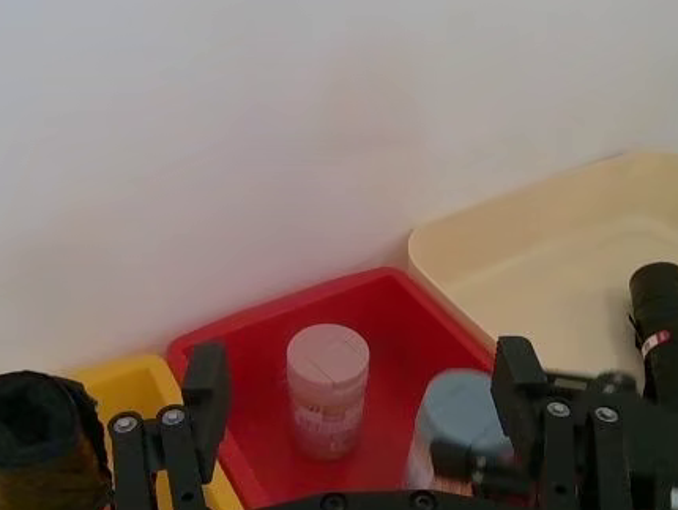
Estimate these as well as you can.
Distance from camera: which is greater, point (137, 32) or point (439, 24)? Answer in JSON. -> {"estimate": "point (439, 24)"}
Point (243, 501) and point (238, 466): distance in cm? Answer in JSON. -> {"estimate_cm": 2.0}
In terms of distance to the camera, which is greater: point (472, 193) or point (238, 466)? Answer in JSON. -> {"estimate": "point (472, 193)"}
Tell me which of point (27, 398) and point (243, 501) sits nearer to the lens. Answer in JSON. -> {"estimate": "point (27, 398)"}
